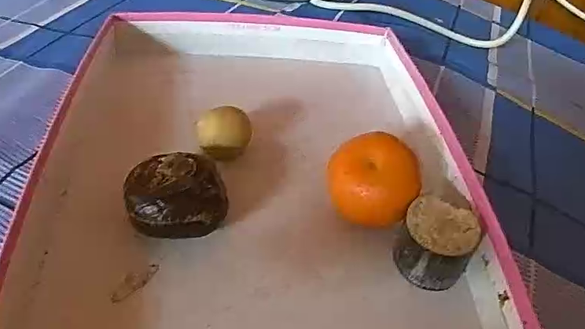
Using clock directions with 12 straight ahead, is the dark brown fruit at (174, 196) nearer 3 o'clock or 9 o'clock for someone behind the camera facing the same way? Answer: 9 o'clock
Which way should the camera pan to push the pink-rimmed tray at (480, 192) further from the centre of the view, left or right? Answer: left
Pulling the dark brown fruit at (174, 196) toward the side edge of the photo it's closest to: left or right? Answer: left
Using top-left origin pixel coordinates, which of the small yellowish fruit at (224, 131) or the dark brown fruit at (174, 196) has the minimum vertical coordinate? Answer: the small yellowish fruit
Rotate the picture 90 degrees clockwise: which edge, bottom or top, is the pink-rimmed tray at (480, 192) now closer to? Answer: bottom
